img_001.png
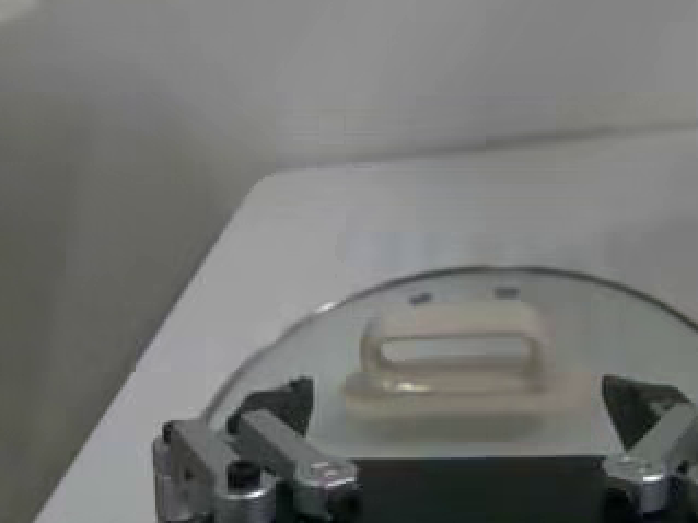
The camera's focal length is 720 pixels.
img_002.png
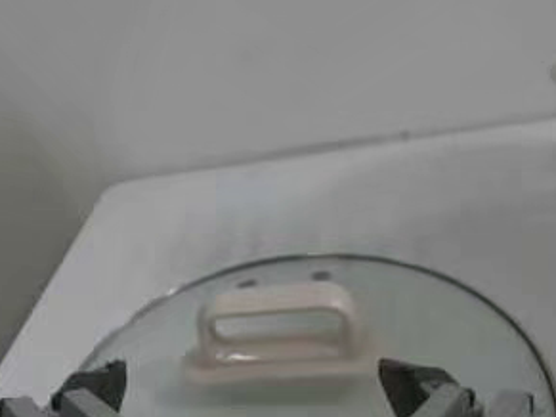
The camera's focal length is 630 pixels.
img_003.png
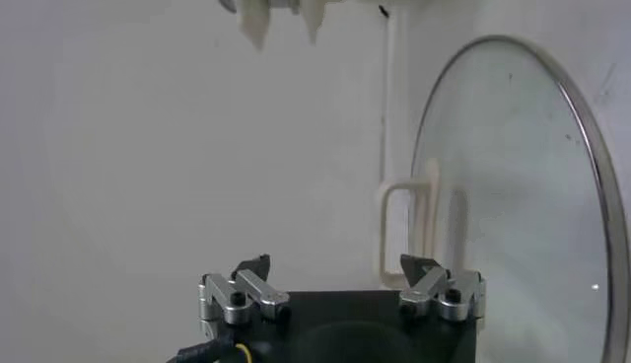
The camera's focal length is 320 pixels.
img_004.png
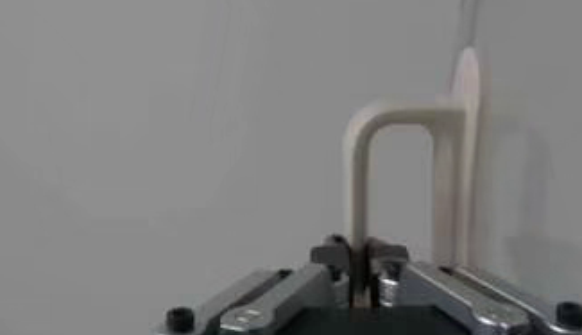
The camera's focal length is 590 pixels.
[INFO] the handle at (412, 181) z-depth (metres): 0.565
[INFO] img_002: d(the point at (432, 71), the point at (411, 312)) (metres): 0.311
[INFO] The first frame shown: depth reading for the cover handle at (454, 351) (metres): 0.341
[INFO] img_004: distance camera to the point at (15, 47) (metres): 0.563
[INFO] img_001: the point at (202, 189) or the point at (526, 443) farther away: point at (202, 189)
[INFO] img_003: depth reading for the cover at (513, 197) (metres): 0.191
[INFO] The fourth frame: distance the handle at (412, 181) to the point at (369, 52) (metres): 0.132
